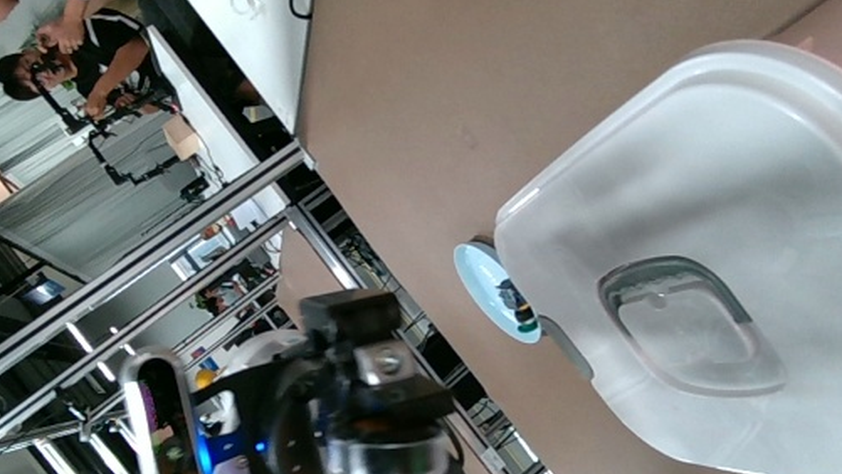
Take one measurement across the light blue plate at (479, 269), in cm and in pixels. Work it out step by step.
Physical size ~ 17.2 cm
Opposite edges: (464, 244), (524, 341)
Size in pixels = sqrt((524 - 464)**2 + (341 - 244)**2) = 114 px
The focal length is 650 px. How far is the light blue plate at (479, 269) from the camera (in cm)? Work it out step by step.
Depth = focal length * physical size / size in pixels = 650 * 17.2 / 114 = 98.1 cm
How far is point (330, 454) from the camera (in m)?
0.313
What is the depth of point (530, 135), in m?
0.651
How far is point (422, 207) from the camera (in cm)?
103.0
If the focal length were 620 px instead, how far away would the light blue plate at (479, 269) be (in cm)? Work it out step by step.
Depth = focal length * physical size / size in pixels = 620 * 17.2 / 114 = 93.5 cm
